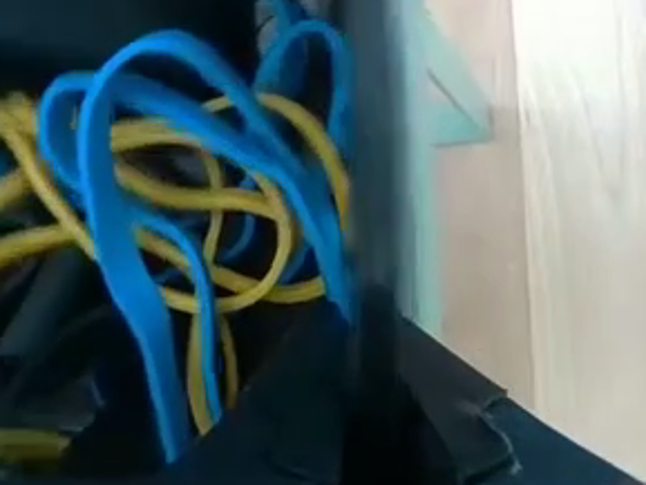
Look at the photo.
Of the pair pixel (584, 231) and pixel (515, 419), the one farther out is pixel (584, 231).
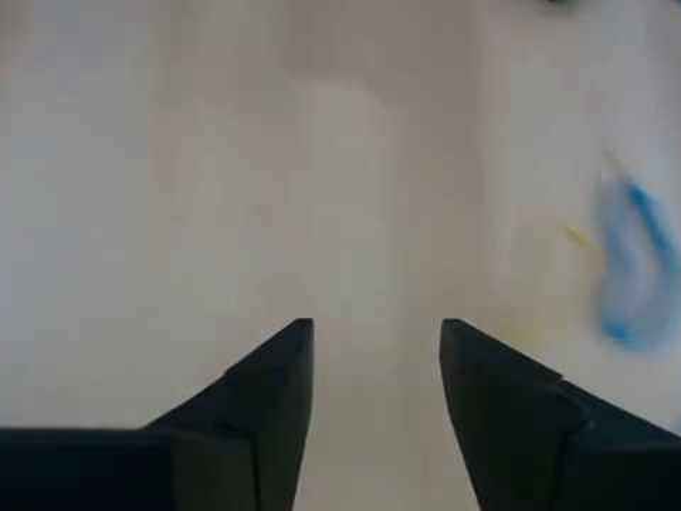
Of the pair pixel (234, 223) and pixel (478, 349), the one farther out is pixel (234, 223).
